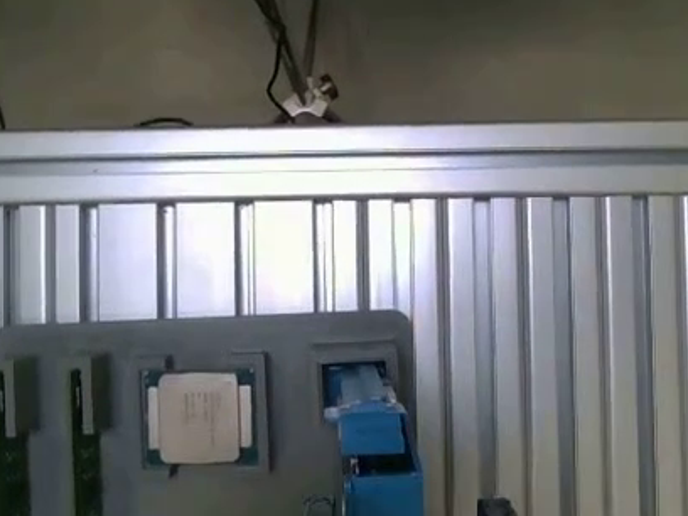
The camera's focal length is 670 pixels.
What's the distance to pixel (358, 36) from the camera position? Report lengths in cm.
119.5 centimeters
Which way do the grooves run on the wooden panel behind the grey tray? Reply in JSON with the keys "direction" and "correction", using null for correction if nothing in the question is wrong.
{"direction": "vertical", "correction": "The panel is silvery metal, not wooden."}
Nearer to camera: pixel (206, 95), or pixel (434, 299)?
pixel (434, 299)
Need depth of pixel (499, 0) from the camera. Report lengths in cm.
119.8 centimeters
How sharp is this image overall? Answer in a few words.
Slightly soft and grainy
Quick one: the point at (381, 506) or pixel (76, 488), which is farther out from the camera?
pixel (76, 488)
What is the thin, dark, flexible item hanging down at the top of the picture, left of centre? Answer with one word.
Cable
